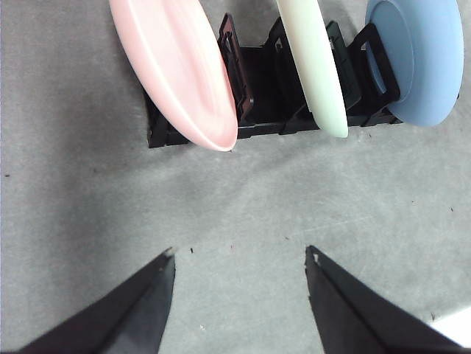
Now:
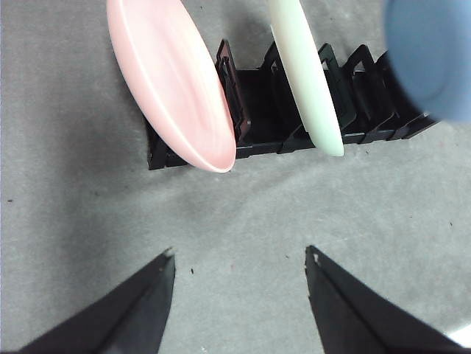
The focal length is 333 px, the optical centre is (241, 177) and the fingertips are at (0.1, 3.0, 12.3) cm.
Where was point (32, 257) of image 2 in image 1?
[30, 232]
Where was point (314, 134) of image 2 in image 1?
[318, 114]
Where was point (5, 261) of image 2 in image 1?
[3, 236]
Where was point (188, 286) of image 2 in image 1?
[187, 265]
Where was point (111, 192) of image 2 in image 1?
[110, 169]
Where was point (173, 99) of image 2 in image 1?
[174, 75]
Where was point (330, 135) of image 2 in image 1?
[334, 115]
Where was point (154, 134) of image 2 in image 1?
[155, 110]
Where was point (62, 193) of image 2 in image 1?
[61, 169]
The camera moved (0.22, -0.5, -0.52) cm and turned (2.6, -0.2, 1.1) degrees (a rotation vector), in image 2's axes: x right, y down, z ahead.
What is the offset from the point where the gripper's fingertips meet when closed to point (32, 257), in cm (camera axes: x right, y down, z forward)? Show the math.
Same point in image 1: (30, 232)
Lens distortion: small
Without the rotation = (30, 232) rotated by (-2.6, 0.2, -1.1) degrees = (31, 252)
Shift in y = 252 − 257 = -5 px, too small to triangulate
Depth ≈ 29.9 cm
Right of the camera ≈ -18.6 cm
Down from the camera ≈ 7.1 cm
From the fingertips = (right, down, depth) − fingertips = (-18.6, 7.1, 29.9) − (0.1, 3.0, 12.3) = (-18.7, 4.1, 17.6) cm
Would closing now pinch that exact spot? no
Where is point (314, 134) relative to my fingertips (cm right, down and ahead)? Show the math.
Same point in image 1: (318, 114)
Lens distortion: small
Without the rotation = (318, 114) rotated by (-2.6, 0.2, -1.1) degrees = (318, 128)
Shift in y = 128 − 134 = -6 px, too small to triangulate
Depth ≈ 33.6 cm
Right of the camera = (x − centre x) × depth / focal length = (314 − 241) × 33.6 / 333 = 7.4 cm
Down from the camera = (y − centre y) × depth / focal length = (134 − 177) × 33.6 / 333 = -4.3 cm
From the fingertips = (right, down, depth) − fingertips = (7.4, -4.3, 33.6) − (0.1, 3.0, 12.3) = (7.3, -7.3, 21.3) cm
Would closing now pinch that exact spot? no
